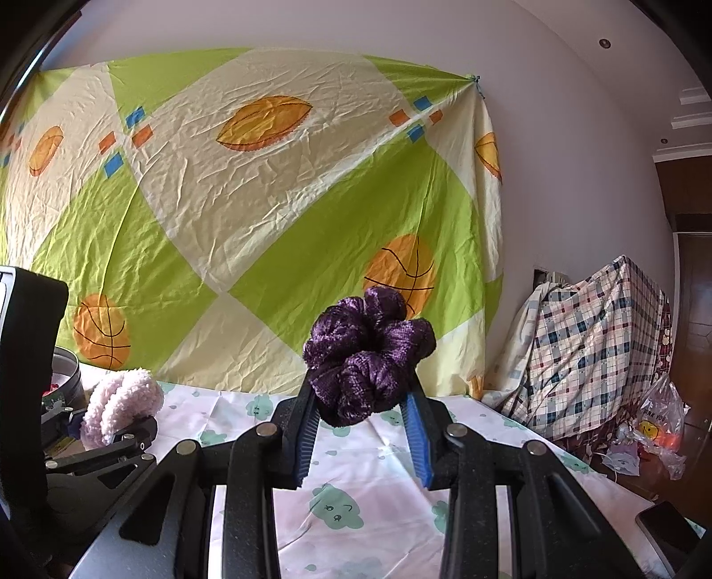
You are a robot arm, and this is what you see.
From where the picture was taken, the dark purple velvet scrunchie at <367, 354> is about 0.104 m away.
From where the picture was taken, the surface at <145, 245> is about 0.328 m away.
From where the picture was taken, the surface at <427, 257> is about 0.486 m away.
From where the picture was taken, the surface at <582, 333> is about 0.477 m away.
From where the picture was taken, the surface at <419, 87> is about 0.437 m away.
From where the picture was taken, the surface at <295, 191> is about 0.399 m away.
